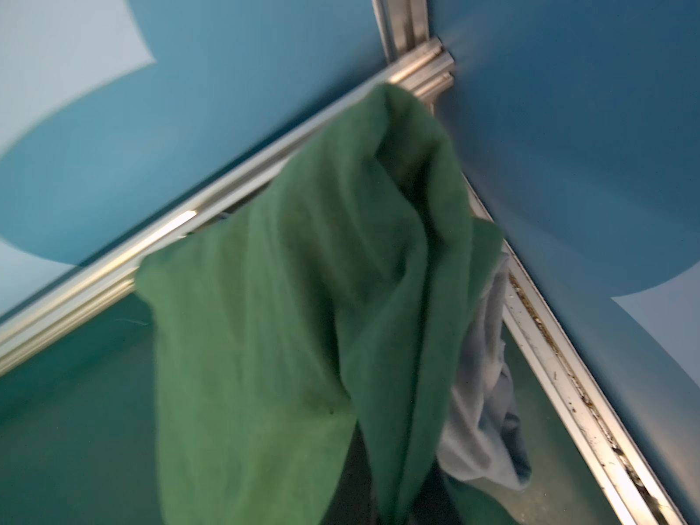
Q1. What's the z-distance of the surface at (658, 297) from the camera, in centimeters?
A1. 15.3 centimeters.

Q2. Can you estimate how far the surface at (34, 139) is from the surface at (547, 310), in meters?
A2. 0.446 meters.

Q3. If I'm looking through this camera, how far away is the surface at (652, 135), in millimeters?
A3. 115 millimeters.

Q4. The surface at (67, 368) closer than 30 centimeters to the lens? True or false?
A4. False.

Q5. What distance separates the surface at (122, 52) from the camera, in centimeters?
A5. 19.5 centimeters.

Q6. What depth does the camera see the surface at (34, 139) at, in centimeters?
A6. 22.3 centimeters.

